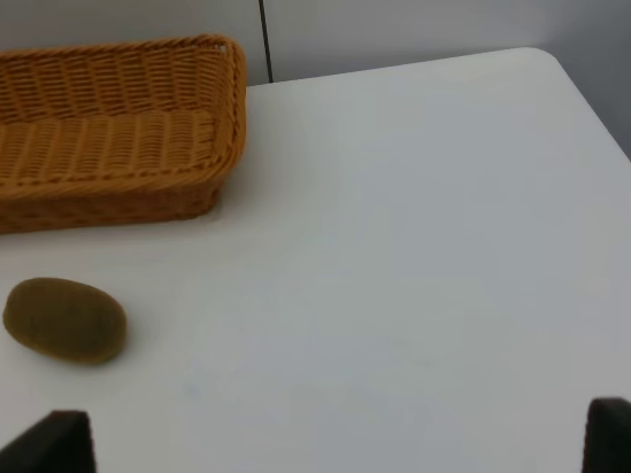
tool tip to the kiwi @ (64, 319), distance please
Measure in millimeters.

348 millimeters.

